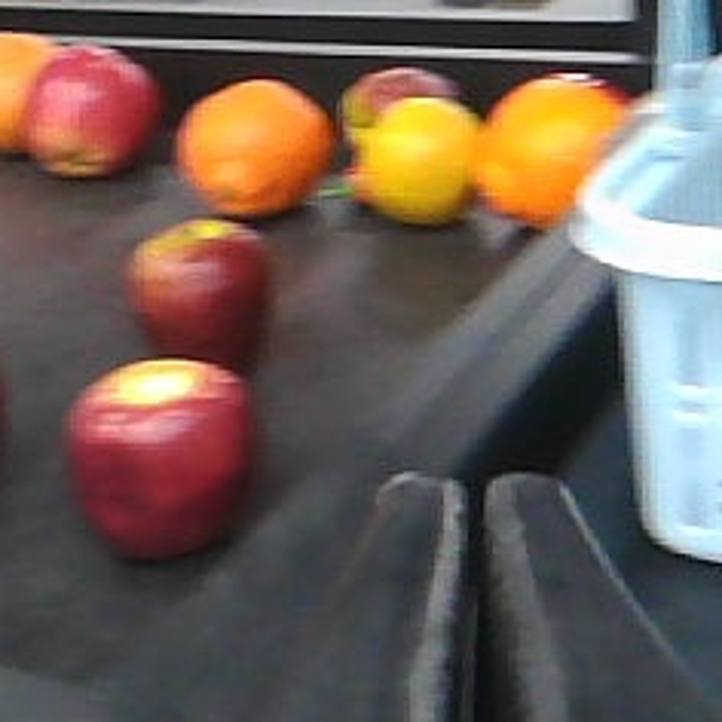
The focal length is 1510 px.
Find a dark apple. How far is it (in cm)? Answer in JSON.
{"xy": [160, 435], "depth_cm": 60.7}
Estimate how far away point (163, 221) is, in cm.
102.5
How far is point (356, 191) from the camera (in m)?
1.006
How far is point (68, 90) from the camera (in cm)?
109.1
